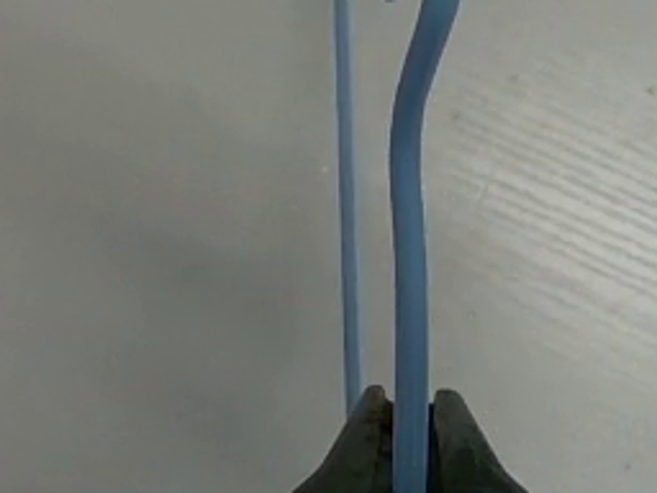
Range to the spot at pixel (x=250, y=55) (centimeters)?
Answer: 29.7
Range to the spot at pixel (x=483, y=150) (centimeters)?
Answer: 28.9
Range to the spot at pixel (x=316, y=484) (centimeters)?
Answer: 10.5
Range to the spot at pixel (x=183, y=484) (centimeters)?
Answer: 30.1
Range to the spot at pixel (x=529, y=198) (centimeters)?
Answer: 28.7
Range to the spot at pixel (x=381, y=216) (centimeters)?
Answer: 29.2
